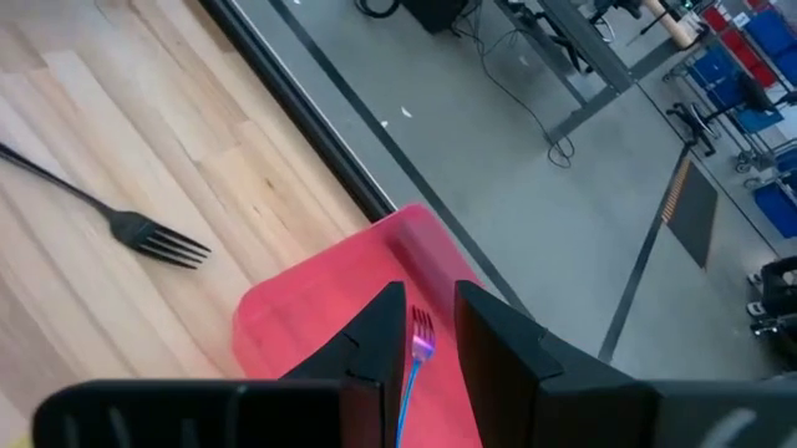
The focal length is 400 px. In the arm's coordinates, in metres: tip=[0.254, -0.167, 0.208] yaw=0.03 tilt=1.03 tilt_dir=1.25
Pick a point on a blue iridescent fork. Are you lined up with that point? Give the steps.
Blue iridescent fork: pixel (421, 319)
Where the gripper would land if it went straight down: (250, 409)
Offset right in the image ≈ 0.139 m
Offset up in the image ≈ 0.088 m
Image right, in the arm's axes = (cos(yaw), sin(yaw)) = (cos(0.03), sin(0.03)) = (1.000, 0.030)
Image up, in the arm's axes = (-sin(yaw), cos(yaw)) = (-0.030, 1.000)
Move = offset right × image right + offset up × image up = 0.139 × (1.000, 0.030) + 0.088 × (-0.030, 1.000) = (0.136, 0.092) m
New position = tip + move = (0.254, -0.167) + (0.136, 0.092) = (0.390, -0.075) m
Length of the move = √(0.136² + 0.092²) = 0.164 m
Lined up (within 0.02 m)? 0.164 ≥ 0.02, so no
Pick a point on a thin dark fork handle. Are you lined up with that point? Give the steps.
Thin dark fork handle: pixel (42, 172)
Where the gripper would land if it went straight down: (250, 409)
Offset right in the image ≈ -0.165 m
Offset up in the image ≈ 0.132 m
Image right, in the arm's axes = (cos(yaw), sin(yaw)) = (cos(0.03), sin(0.03)) = (1.000, 0.030)
Image up, in the arm's axes = (-sin(yaw), cos(yaw)) = (-0.030, 1.000)
Move = offset right × image right + offset up × image up = -0.165 × (1.000, 0.030) + 0.132 × (-0.030, 1.000) = (-0.169, 0.127) m
New position = tip + move = (0.254, -0.167) + (-0.169, 0.127) = (0.085, -0.040) m
Length of the move = √((-0.169)² + 0.127²) = 0.211 m
Lined up (within 0.02 m)? 0.211 ≥ 0.02, so no
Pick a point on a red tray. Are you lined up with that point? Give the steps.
Red tray: pixel (297, 309)
Where the gripper would land if it went straight down: (250, 409)
Offset right in the image ≈ 0.021 m
Offset up in the image ≈ 0.075 m
Image right, in the arm's axes = (cos(yaw), sin(yaw)) = (cos(0.03), sin(0.03)) = (1.000, 0.030)
Image up, in the arm's axes = (-sin(yaw), cos(yaw)) = (-0.030, 1.000)
Move = offset right × image right + offset up × image up = 0.021 × (1.000, 0.030) + 0.075 × (-0.030, 1.000) = (0.019, 0.076) m
New position = tip + move = (0.254, -0.167) + (0.019, 0.076) = (0.273, -0.091) m
Length of the move = √(0.019² + 0.076²) = 0.078 m
Lined up (within 0.02 m)? 0.078 ≥ 0.02, so no
